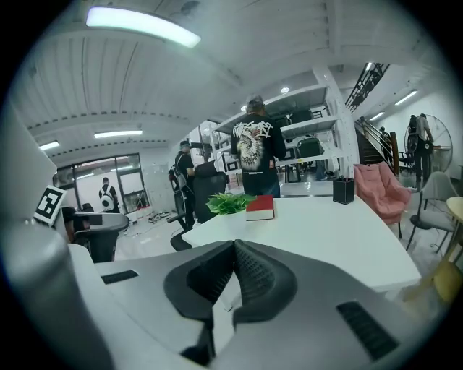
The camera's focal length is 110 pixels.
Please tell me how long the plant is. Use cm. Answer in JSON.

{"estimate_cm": 16.2}

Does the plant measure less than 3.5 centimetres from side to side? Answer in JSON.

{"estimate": false}

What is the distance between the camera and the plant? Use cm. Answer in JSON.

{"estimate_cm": 42.2}

